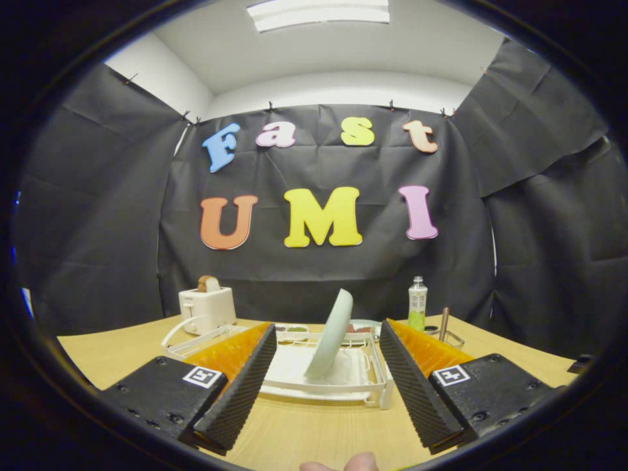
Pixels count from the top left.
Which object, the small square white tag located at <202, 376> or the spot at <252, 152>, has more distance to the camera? spot at <252, 152>
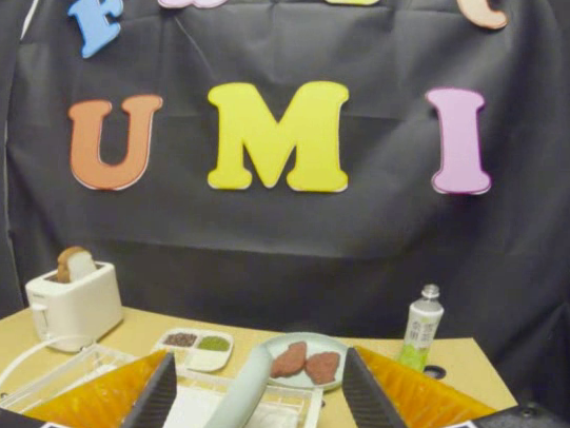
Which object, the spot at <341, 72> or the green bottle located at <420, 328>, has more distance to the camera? spot at <341, 72>
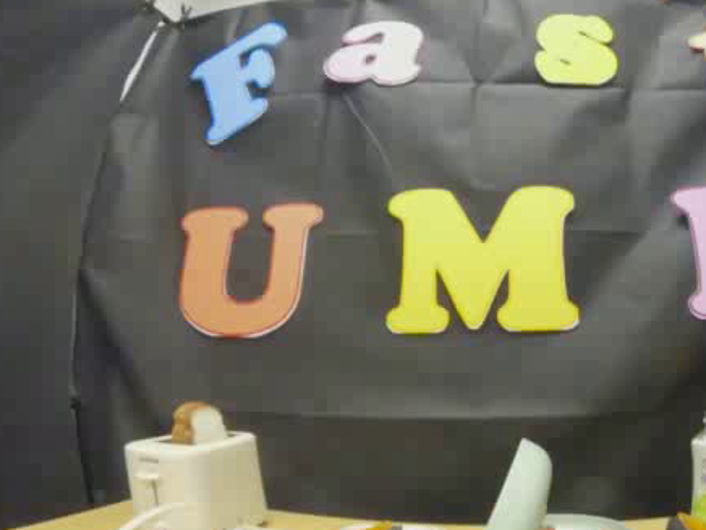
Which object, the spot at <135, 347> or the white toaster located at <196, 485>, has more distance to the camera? spot at <135, 347>
